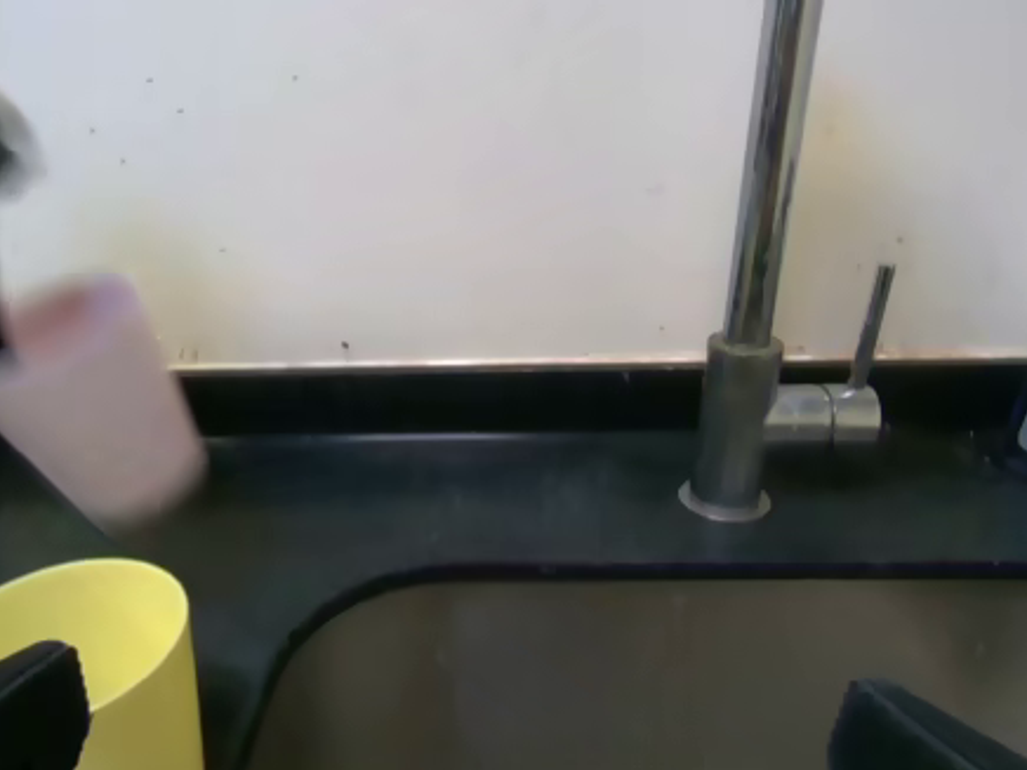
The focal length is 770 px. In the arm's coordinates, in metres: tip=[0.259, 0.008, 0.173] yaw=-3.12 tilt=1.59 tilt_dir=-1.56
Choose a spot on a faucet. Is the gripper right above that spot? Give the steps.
Faucet: pixel (759, 260)
Where the gripper would land: below the picture
Error right in the picture ≈ 0.141 m
Error up in the picture ≈ 0.302 m
Picture right, in the arm's axes = (cos(yaw), sin(yaw)) = (cos(-3.12), sin(-3.12)) = (-1.000, -0.022)
Picture up, in the arm's axes = (-sin(yaw), cos(yaw)) = (0.022, -1.000)
Move = error right · picture right + error up · picture up = 0.141 · (-1.000, -0.022) + 0.302 · (0.022, -1.000) = (-0.134, -0.305) m
Target = tip + move = (0.259, 0.008) + (-0.134, -0.305) = (0.125, -0.297) m
Distance to move = √((-0.134)² + (-0.305)²) = 0.333 m
Lined up (within 0.02 m)? 0.333 ≥ 0.02, so no
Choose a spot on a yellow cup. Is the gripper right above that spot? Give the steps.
Yellow cup: pixel (142, 742)
Where the gripper would land: below the picture
Error right in the picture ≈ -0.100 m
Error up in the picture ≈ 0.083 m
Picture right, in the arm's axes = (cos(yaw), sin(yaw)) = (cos(-3.12), sin(-3.12)) = (-1.000, -0.022)
Picture up, in the arm's axes = (-sin(yaw), cos(yaw)) = (0.022, -1.000)
Move = error right · picture right + error up · picture up = -0.100 · (-1.000, -0.022) + 0.083 · (0.022, -1.000) = (0.102, -0.081) m
Target = tip + move = (0.259, 0.008) + (0.102, -0.081) = (0.361, -0.073) m
Distance to move = √(0.102² + (-0.081)²) = 0.130 m
Lined up (within 0.02 m)? 0.130 ≥ 0.02, so no
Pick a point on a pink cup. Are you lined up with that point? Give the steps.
Pink cup: pixel (95, 394)
Where the gripper would land: below the picture
Error right in the picture ≈ -0.143 m
Error up in the picture ≈ 0.192 m
Picture right, in the arm's axes = (cos(yaw), sin(yaw)) = (cos(-3.12), sin(-3.12)) = (-1.000, -0.022)
Picture up, in the arm's axes = (-sin(yaw), cos(yaw)) = (0.022, -1.000)
Move = error right · picture right + error up · picture up = -0.143 · (-1.000, -0.022) + 0.192 · (0.022, -1.000) = (0.147, -0.189) m
Target = tip + move = (0.259, 0.008) + (0.147, -0.189) = (0.406, -0.181) m
Distance to move = √(0.147² + (-0.189)²) = 0.239 m
Lined up (within 0.02 m)? 0.239 ≥ 0.02, so no
